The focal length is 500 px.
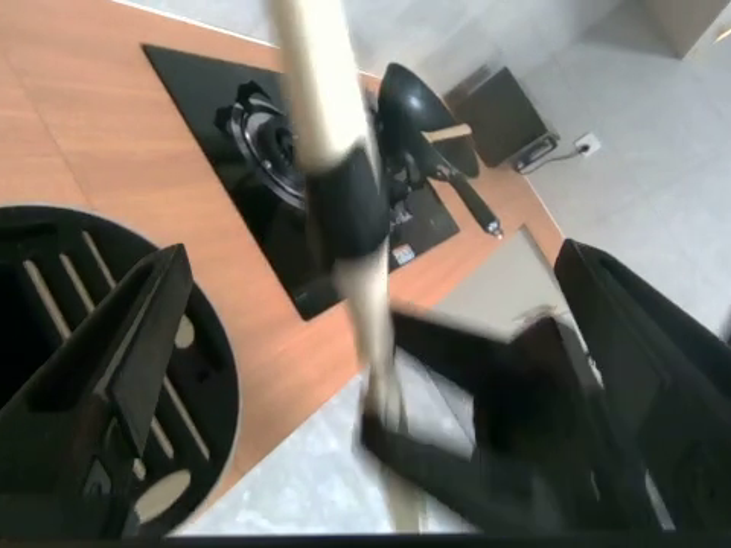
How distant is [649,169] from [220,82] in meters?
1.51

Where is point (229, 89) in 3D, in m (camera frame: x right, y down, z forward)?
(-0.199, -0.271, 0.708)

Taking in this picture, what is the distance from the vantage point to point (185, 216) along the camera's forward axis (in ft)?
1.75

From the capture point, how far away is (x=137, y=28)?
607 millimetres

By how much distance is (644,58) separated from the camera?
1.60 meters

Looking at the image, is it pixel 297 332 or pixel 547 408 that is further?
pixel 297 332

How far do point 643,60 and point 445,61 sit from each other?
0.77 meters

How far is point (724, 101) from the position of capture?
5.101 ft

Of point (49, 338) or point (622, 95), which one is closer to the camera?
point (49, 338)

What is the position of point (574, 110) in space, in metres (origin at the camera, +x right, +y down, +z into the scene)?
(0.714, -0.560, 1.711)

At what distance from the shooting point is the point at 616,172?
1.71 metres

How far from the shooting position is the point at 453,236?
106.6cm

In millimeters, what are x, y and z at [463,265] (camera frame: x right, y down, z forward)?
(206, -18, 1052)

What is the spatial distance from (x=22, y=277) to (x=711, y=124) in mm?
1916

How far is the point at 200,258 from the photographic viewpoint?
51.6 centimetres

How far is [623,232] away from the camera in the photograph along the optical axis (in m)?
1.74

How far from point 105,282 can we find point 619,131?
182.5 cm

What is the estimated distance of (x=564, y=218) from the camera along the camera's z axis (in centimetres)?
179.7

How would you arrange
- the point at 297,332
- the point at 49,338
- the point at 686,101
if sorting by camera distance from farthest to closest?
1. the point at 686,101
2. the point at 297,332
3. the point at 49,338

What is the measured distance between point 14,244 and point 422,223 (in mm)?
825

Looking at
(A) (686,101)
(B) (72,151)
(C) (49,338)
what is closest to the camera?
(C) (49,338)

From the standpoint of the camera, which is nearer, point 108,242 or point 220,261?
point 108,242

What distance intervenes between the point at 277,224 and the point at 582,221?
1.45 meters
